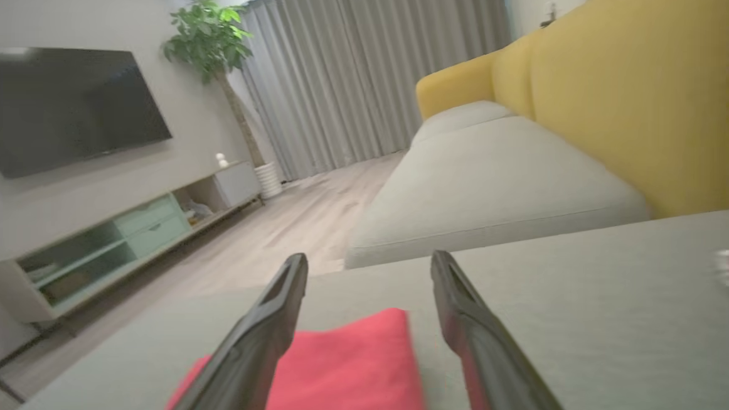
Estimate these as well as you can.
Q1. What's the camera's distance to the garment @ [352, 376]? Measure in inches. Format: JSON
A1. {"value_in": 7.4}

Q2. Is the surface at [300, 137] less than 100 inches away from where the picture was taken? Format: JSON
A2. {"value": false}

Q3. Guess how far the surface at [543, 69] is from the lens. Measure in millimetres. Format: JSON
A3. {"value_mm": 1120}

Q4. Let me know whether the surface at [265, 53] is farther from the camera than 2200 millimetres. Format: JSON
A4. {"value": true}

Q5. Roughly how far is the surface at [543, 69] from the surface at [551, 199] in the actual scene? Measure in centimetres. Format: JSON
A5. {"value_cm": 82.5}

